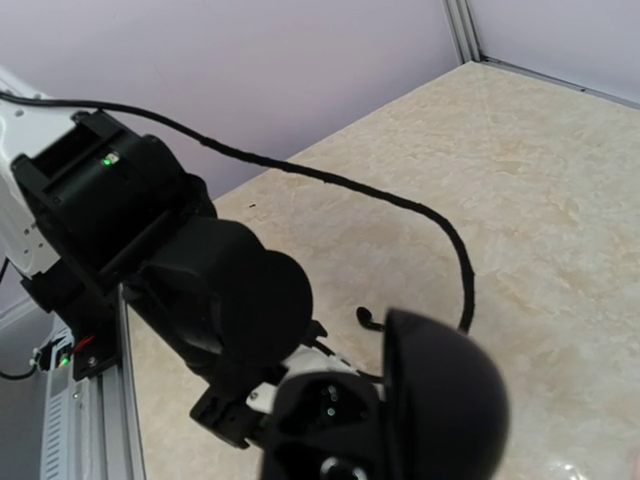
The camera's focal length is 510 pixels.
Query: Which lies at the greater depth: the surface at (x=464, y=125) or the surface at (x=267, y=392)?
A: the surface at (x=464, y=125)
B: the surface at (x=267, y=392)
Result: A
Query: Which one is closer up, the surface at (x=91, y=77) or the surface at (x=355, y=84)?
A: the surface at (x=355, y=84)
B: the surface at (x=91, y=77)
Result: B
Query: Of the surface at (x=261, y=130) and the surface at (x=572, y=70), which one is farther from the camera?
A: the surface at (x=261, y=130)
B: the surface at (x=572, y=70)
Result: A
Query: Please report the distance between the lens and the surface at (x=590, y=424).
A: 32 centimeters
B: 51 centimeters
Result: A
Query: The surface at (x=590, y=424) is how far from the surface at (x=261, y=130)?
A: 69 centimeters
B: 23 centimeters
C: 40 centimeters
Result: A
